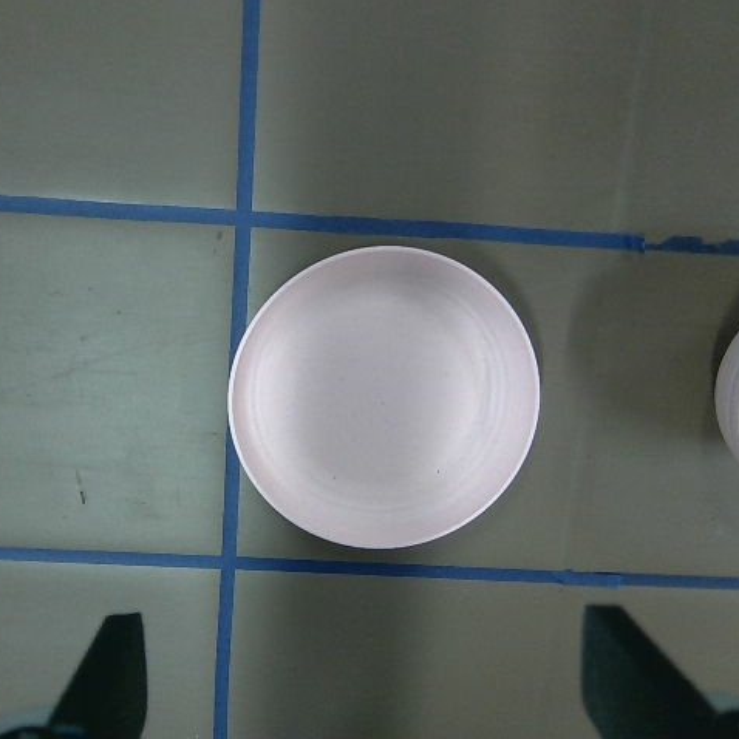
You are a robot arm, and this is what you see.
If I'm looking through this camera, how far away is the pink plate at pixel (385, 371)? Answer in mm.
Answer:
473 millimeters
Compute the x-y correction (end-effector frame, no approach) needed to point the gripper at the pink plate at pixel (385, 371). Answer in mm.
Answer:
42 millimeters right; 23 millimeters up
